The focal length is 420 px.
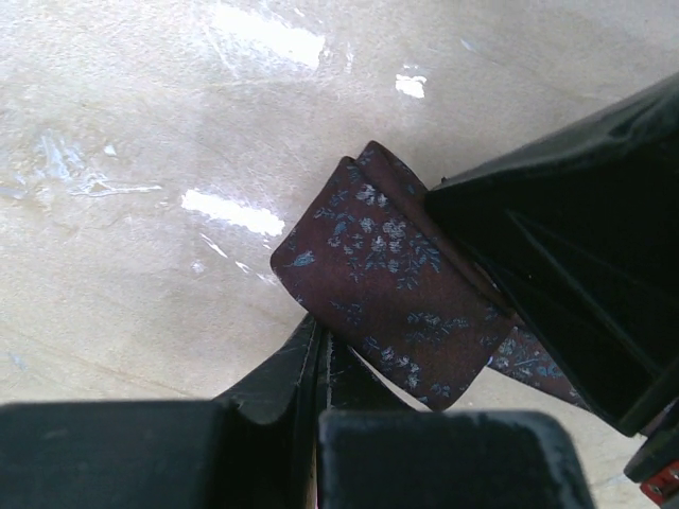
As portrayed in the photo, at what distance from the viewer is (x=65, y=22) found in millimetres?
127

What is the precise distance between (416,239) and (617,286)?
51 mm

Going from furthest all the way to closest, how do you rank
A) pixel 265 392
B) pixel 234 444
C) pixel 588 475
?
pixel 588 475 → pixel 265 392 → pixel 234 444

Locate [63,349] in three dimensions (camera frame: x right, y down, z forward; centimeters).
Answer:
(-11.1, 3.6, 16.1)

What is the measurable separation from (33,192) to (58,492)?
0.149 metres

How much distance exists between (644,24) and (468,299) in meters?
0.099

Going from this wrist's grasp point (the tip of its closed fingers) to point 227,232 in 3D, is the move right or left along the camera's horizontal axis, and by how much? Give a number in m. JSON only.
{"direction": "left", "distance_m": 0.034}

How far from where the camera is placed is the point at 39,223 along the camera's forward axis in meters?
0.146

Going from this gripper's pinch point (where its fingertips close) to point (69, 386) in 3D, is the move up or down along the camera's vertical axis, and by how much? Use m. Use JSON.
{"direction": "down", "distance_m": 0.028}

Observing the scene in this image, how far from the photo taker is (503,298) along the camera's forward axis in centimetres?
12.3

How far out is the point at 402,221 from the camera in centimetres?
11.6

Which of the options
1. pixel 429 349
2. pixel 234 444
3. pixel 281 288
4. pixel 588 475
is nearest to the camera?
pixel 234 444

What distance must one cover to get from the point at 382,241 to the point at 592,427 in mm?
127

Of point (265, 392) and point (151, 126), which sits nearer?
point (265, 392)

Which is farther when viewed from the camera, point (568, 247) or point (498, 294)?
point (498, 294)

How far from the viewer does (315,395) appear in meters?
0.082

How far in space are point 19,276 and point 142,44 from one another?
9.7 centimetres

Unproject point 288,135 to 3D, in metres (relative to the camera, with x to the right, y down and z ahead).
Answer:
(-0.019, -0.040, 0.135)

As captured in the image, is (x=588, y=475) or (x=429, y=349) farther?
(x=588, y=475)

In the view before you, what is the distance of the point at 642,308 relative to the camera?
3.04 inches

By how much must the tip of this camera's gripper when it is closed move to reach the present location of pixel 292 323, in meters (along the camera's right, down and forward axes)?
(-0.012, 0.000, 0.007)

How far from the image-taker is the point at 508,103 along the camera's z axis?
131 millimetres

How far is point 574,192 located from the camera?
0.079 m

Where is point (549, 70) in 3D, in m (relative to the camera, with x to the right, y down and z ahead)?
(0.063, -0.059, 0.128)

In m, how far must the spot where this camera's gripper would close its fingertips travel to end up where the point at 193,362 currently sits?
0.056

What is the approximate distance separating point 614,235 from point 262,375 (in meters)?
0.077

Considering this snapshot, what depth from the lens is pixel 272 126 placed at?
135 mm
